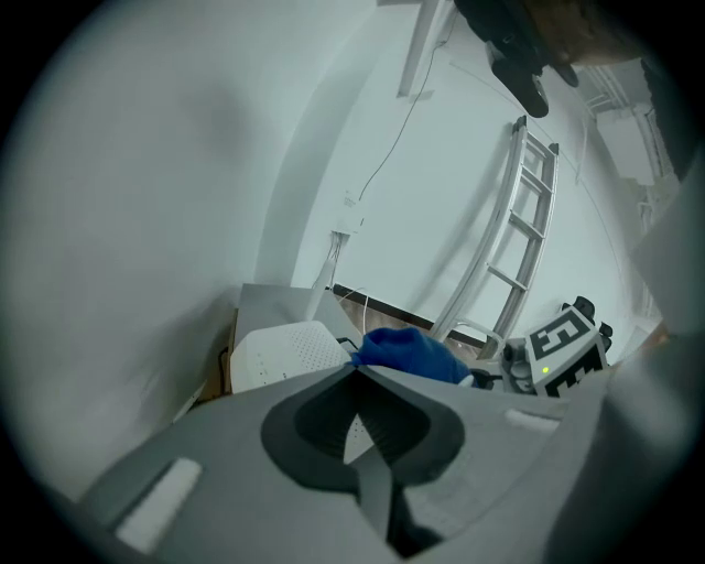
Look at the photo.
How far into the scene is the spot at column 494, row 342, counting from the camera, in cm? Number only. 94.2
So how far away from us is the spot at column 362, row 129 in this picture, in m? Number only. 0.436
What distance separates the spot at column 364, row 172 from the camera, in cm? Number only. 78.3
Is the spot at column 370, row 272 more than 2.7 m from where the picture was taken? Nope.
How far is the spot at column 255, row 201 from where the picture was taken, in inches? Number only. 12.5
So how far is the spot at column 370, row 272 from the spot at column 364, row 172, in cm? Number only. 66.2
